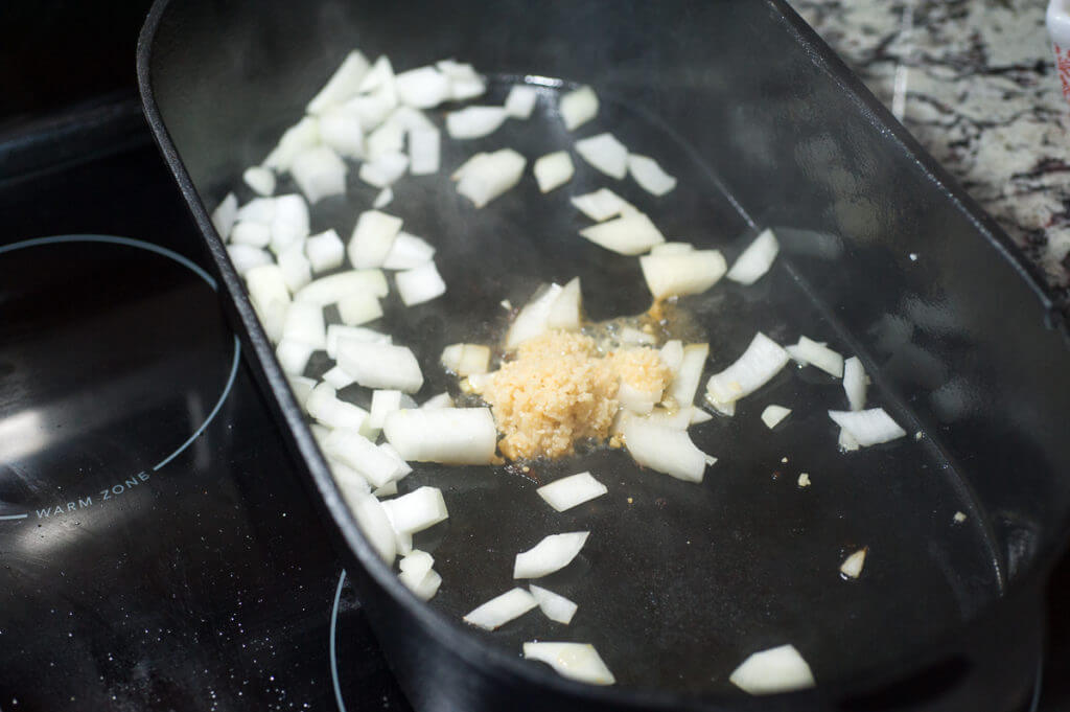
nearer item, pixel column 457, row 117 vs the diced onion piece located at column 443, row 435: the diced onion piece located at column 443, row 435
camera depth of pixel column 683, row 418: 35 centimeters
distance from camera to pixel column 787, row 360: 36 centimeters
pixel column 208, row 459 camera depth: 33 centimeters
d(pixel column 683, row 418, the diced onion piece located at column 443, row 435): 6 centimeters
